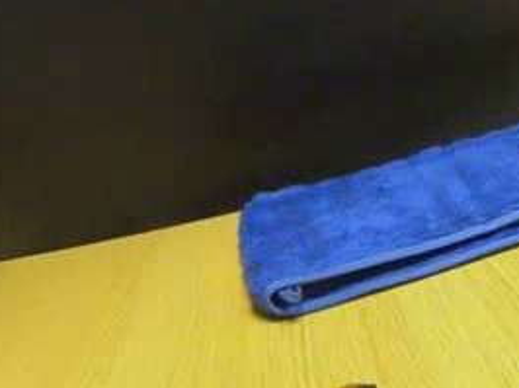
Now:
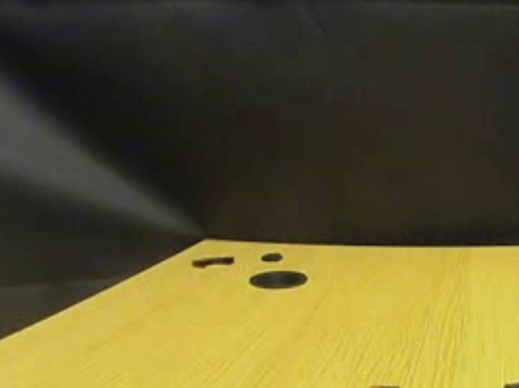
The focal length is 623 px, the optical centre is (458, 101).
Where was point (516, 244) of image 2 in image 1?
[214, 215]
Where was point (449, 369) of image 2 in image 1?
out of view
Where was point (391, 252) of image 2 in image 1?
[75, 257]
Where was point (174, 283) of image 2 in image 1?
out of view
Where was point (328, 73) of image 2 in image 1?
out of view
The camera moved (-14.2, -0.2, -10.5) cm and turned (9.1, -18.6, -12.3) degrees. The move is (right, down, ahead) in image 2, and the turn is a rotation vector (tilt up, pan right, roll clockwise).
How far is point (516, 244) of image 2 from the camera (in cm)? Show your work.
In image 1: (214, 215)
Lens distortion: too large to triangulate
Estimated depth ≈ 64.2 cm
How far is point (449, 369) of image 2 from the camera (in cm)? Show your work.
In image 1: out of view, so can't triangulate
Estimated depth ≈ 34.7 cm
